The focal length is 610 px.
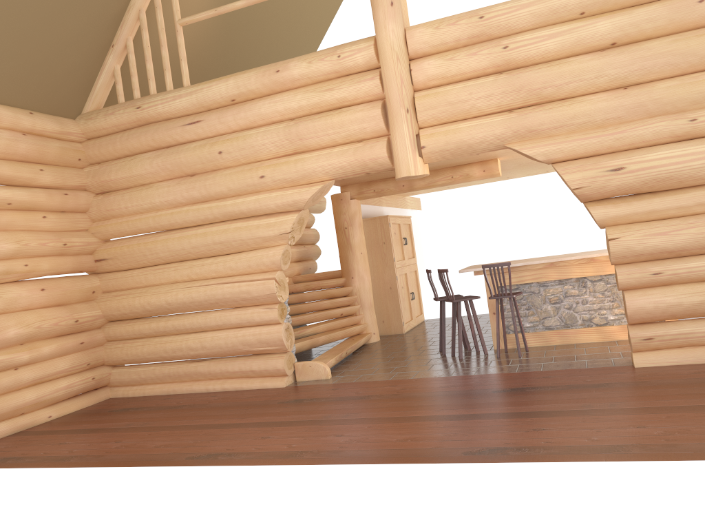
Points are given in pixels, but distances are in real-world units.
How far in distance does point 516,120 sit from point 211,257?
15.5 ft

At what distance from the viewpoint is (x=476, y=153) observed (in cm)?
765

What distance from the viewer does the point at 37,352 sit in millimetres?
8395

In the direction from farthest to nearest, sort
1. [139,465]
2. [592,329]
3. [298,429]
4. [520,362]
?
[592,329]
[520,362]
[298,429]
[139,465]

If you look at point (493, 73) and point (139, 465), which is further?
point (493, 73)

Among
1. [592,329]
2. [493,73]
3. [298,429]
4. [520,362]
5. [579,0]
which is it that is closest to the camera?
[298,429]

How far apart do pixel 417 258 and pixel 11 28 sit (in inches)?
434

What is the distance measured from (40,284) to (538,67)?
287 inches

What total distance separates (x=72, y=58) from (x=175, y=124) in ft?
5.73

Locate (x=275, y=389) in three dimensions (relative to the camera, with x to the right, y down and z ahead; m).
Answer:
(-1.08, 1.74, 8.48)

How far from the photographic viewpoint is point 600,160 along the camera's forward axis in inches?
277

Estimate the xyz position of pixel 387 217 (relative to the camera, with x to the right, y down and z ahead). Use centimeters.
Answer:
(70, -95, 1225)

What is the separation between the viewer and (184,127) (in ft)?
29.3

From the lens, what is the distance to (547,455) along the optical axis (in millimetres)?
4618

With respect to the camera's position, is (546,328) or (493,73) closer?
(493,73)

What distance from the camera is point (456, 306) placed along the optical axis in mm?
9107

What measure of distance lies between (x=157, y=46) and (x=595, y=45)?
6.90 metres

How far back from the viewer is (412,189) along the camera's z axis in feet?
37.0

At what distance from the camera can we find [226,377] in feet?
29.3

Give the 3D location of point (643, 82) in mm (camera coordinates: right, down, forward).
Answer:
(3318, -2077, 6963)

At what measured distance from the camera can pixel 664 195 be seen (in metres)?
6.94

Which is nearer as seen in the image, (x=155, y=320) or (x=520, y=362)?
(x=520, y=362)

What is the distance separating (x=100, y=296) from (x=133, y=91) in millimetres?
3225
